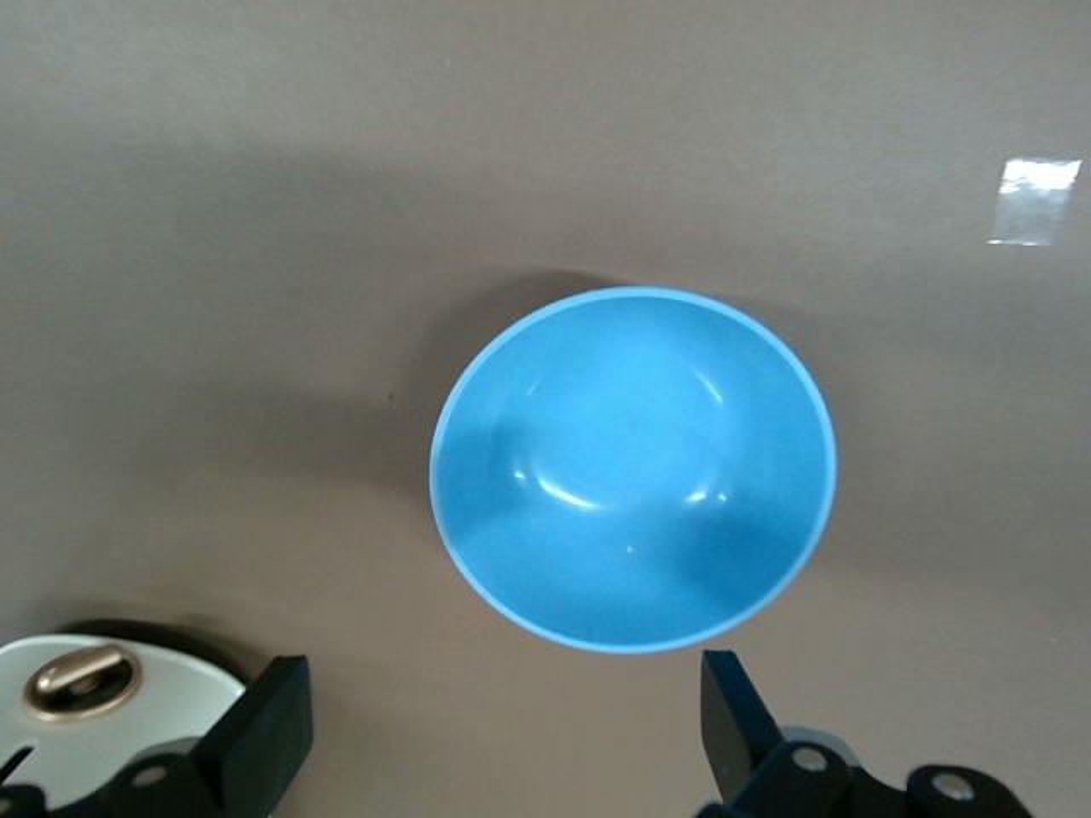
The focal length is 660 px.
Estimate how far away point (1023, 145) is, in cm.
23.0
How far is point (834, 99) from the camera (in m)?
0.226
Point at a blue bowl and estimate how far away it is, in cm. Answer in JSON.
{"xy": [634, 460], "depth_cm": 27.4}
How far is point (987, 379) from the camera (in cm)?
26.1
